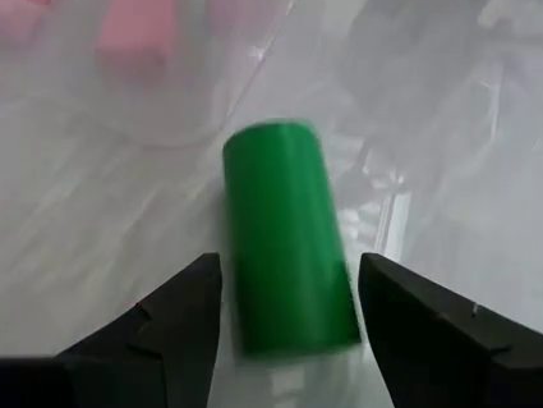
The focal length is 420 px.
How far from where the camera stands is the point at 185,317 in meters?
0.074

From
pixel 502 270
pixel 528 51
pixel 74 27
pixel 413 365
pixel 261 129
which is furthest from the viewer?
pixel 528 51

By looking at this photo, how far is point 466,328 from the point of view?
6.9 cm

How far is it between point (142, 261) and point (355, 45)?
129 millimetres

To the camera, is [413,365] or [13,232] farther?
[13,232]

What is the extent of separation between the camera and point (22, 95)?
0.482ft

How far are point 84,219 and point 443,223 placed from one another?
120 mm

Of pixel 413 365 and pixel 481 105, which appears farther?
pixel 481 105

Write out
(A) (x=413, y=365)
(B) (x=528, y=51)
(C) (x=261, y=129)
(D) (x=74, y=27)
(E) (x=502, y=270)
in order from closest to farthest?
(A) (x=413, y=365) < (C) (x=261, y=129) < (E) (x=502, y=270) < (D) (x=74, y=27) < (B) (x=528, y=51)

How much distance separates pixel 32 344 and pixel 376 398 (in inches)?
3.80

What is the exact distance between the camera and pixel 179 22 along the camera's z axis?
175 millimetres

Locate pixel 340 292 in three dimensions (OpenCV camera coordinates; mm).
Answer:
(16, 21, 97)

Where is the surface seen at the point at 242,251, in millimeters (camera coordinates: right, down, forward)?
(-7, 12, 102)

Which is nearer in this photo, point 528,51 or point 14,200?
point 14,200

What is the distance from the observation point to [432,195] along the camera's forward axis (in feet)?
0.495

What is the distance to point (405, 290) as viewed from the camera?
0.084 metres

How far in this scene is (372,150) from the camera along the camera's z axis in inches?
6.16

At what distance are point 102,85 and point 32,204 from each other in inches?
2.12

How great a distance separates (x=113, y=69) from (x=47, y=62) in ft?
0.084

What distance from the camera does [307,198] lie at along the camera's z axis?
0.338ft

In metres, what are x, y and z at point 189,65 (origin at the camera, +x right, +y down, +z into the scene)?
(-0.033, -0.055, 0.164)

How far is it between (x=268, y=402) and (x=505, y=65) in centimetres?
17.2

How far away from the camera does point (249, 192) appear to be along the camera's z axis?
104 mm
